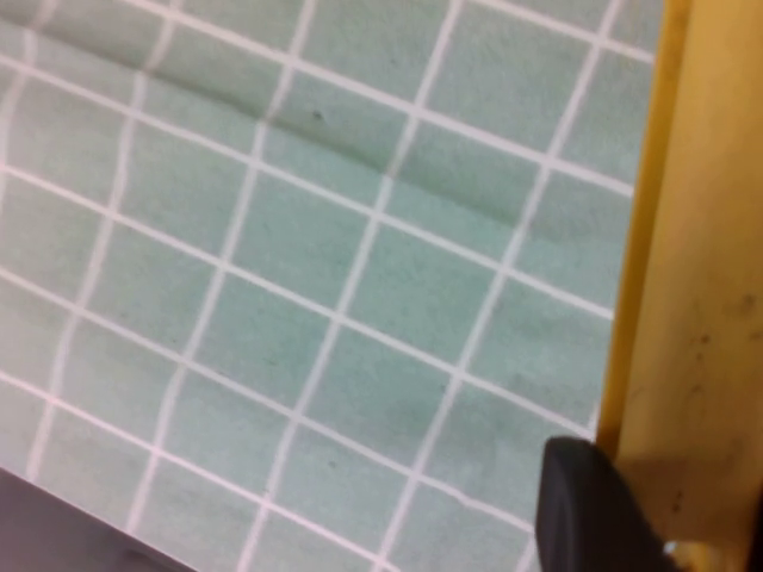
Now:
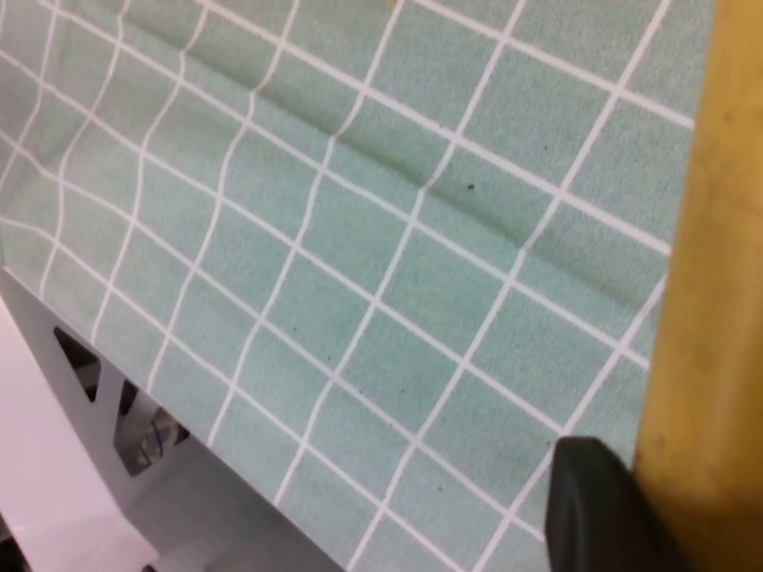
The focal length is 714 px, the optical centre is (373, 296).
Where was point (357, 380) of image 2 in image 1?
[213, 361]
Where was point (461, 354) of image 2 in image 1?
[334, 308]
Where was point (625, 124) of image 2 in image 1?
[473, 27]
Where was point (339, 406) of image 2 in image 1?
[196, 396]
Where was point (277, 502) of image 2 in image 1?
[131, 529]
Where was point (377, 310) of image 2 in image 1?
[227, 274]
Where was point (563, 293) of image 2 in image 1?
[436, 219]
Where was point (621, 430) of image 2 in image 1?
[515, 356]
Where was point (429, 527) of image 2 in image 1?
[323, 510]
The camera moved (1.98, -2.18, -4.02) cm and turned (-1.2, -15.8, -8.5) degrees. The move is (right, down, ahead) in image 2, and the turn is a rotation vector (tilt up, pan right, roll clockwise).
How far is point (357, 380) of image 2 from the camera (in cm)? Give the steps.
Match in image 1: (213, 361)
Lens distortion: small
With the camera's turn undone = (213, 361) rotated by (1.2, 15.8, 8.5) degrees = (405, 335)
Disparity in x = 405 - 357 = 48 px
Pixels from centre = 405 - 373 = 32 px
Depth = (focal length * move right - pixels from centre * move ahead) / disparity = (714 * 1.98 - 32 * (-4.02)) / 48 = (1413.72 - (-128.64)) / 48 = 1542.36 / 48 = 32.1 cm
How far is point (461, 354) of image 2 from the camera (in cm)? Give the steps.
Match in image 1: (334, 308)
Lens distortion: small
With the camera's turn undone = (334, 308) rotated by (1.2, 15.8, 8.5) degrees = (533, 302)
Disparity in x = 533 - 461 = 72 px
Pixels from centre = 533 - 373 = 160 px
Depth = (focal length * move right - pixels from centre * move ahead) / disparity = (714 * 1.98 - 160 * (-4.02)) / 72 = (1413.72 - (-643.2)) / 72 = 2056.92 / 72 = 28.6 cm
